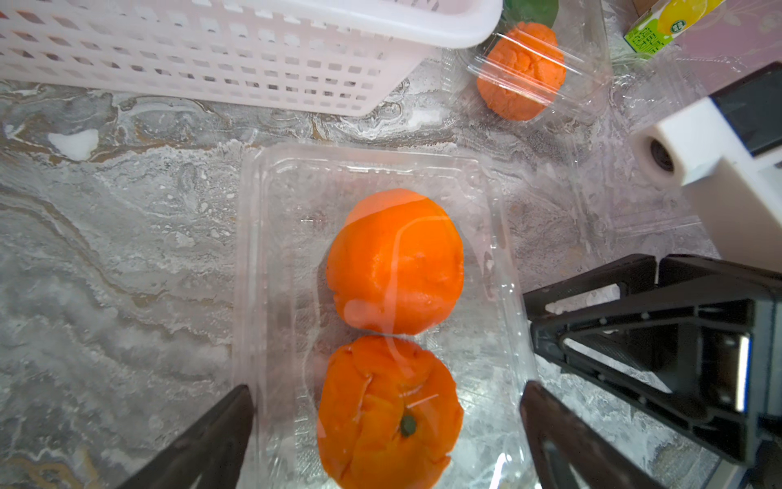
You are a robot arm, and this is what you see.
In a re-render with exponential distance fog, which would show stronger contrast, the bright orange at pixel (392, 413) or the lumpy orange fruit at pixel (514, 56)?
The bright orange
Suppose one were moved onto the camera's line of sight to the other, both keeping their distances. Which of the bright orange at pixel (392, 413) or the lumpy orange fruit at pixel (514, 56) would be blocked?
The lumpy orange fruit
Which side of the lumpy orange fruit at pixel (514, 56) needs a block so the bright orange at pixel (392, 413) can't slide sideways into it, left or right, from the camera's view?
Left
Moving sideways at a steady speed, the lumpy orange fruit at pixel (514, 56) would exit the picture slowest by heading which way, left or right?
Left
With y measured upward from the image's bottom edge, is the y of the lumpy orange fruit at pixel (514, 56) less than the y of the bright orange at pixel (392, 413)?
No
